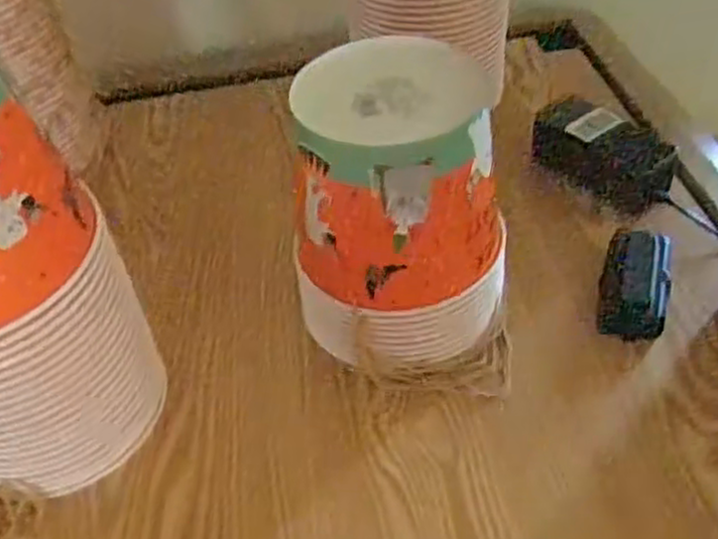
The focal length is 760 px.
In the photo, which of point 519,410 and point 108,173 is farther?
point 108,173

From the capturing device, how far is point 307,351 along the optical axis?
62.1 centimetres

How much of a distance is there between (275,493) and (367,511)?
0.067 metres

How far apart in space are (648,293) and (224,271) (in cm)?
37.0

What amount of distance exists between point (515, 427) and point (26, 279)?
1.144 ft

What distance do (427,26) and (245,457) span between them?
50.1cm

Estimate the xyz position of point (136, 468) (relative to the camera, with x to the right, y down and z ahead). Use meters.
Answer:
(-0.162, 0.144, 0.548)

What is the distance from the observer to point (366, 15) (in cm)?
84.6

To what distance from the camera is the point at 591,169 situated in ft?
2.316

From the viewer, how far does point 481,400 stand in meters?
0.575

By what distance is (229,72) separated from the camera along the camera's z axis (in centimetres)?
91.4

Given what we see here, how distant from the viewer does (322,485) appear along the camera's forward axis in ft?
1.748

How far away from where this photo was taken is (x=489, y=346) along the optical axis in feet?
1.958

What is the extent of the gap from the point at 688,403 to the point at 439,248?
8.61 inches

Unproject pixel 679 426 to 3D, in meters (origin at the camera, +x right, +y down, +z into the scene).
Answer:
(0.229, 0.112, 0.542)

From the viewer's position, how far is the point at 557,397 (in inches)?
22.79

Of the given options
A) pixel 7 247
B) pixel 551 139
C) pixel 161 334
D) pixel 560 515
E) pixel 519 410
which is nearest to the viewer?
pixel 7 247

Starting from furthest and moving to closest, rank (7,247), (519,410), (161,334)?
(161,334), (519,410), (7,247)

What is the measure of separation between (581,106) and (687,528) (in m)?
0.405

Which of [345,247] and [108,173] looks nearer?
[345,247]

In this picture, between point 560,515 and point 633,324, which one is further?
point 633,324

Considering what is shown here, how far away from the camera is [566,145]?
72.6cm

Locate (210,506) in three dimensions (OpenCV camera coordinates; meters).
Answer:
(-0.103, 0.165, 0.527)
